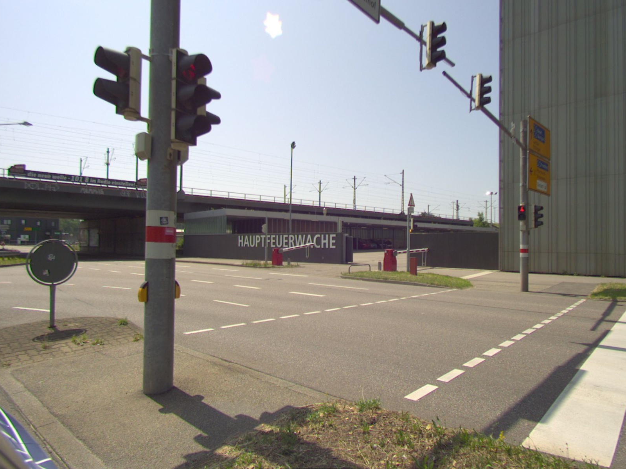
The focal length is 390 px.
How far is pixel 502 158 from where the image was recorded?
2171cm

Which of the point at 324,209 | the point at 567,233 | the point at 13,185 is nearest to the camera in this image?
the point at 567,233

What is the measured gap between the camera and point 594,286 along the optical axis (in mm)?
15237

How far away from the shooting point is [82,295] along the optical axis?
37.8ft

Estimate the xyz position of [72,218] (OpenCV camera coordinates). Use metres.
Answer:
(-34.92, -2.21, 57.50)

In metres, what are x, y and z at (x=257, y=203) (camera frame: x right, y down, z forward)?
(-7.65, -4.19, 54.15)

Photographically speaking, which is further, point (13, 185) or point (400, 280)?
point (13, 185)

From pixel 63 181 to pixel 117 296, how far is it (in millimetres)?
33371

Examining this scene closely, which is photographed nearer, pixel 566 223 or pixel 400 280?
pixel 400 280

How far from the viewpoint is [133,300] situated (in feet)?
34.2

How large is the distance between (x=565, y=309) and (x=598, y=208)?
12.0m

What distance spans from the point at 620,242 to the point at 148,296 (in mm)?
20336

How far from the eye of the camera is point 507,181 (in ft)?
70.4

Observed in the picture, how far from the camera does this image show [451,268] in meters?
24.0

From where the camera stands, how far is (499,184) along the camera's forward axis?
854 inches

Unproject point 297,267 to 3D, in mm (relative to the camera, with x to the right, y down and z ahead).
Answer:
(-1035, 2198, 27170)

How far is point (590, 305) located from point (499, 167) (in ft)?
41.8

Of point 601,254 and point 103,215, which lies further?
point 103,215

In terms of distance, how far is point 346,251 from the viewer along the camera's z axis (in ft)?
97.6

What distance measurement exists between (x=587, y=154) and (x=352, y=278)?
1303 centimetres

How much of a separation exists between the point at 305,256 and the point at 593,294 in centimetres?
2115

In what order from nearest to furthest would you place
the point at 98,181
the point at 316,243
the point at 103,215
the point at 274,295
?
the point at 274,295
the point at 316,243
the point at 98,181
the point at 103,215

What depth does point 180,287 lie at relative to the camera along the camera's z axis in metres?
14.4
